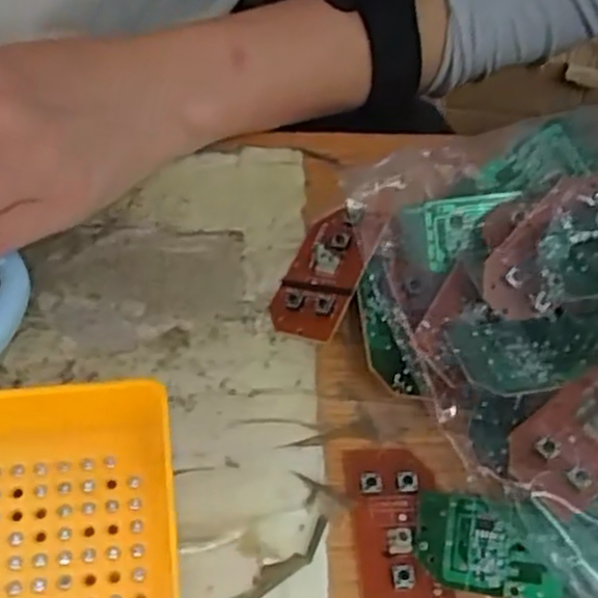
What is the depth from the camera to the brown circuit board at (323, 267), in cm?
29.0
